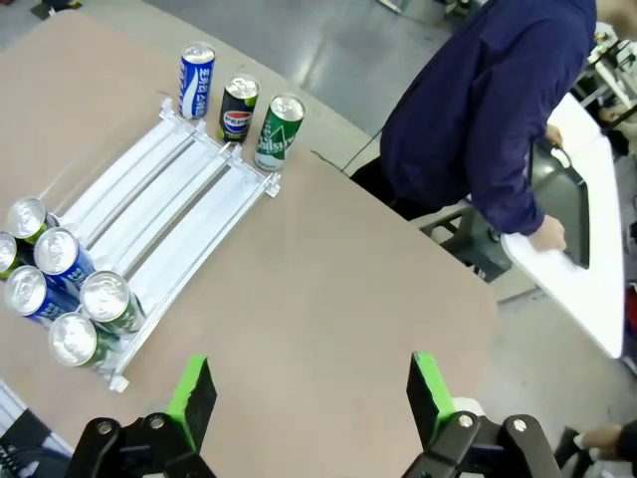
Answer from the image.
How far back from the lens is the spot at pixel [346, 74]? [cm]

It's 206.5 cm away.

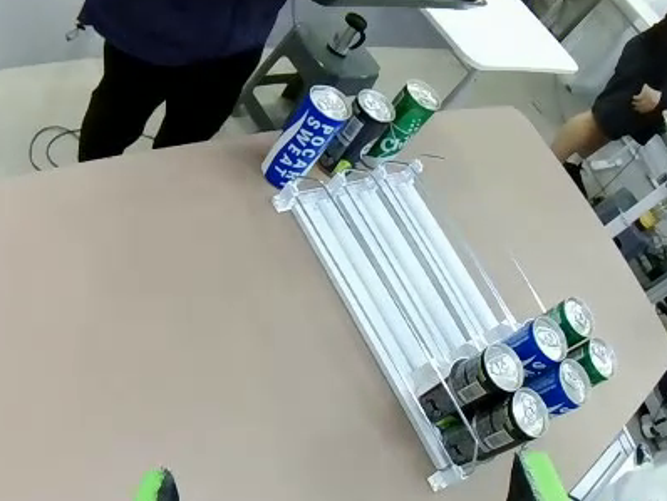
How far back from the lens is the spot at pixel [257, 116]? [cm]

It's 207.1 cm away.

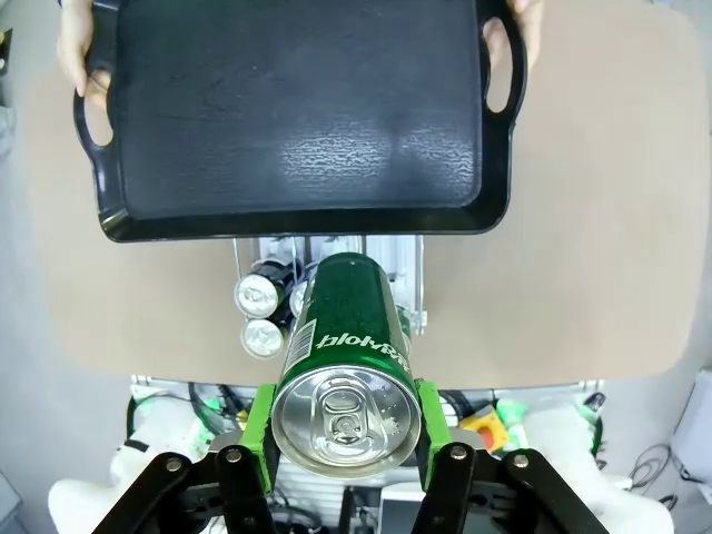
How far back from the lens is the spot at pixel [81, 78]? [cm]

It's 28.1 cm away.

